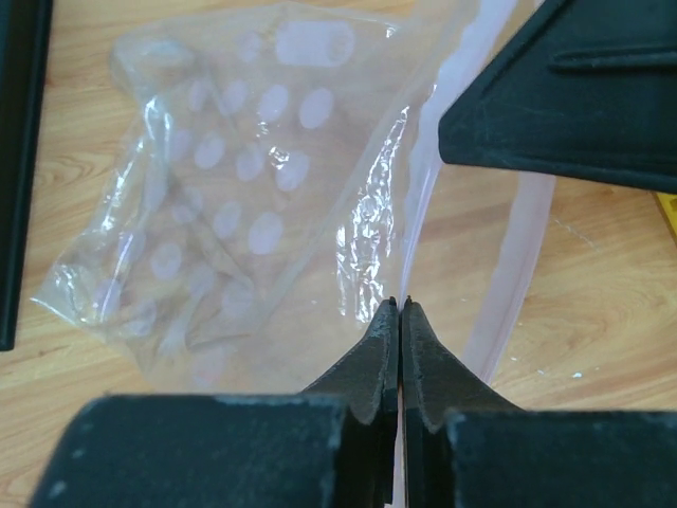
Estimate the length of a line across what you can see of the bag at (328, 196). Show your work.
Physical span ≈ 33.7 cm
Edges: (101, 200), (551, 194)
Apparent span = √((551 − 101)² + (200 − 194)²) = 450 px
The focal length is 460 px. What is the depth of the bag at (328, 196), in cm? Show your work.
Distance = focal length × physical span / apparent span = 460 × 33.7 / 450 = 34.4 cm
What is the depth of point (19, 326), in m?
0.32
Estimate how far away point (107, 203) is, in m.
0.34
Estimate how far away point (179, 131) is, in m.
0.34
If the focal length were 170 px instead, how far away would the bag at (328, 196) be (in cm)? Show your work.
Distance = focal length × physical span / apparent span = 170 × 33.7 / 450 = 12.7 cm
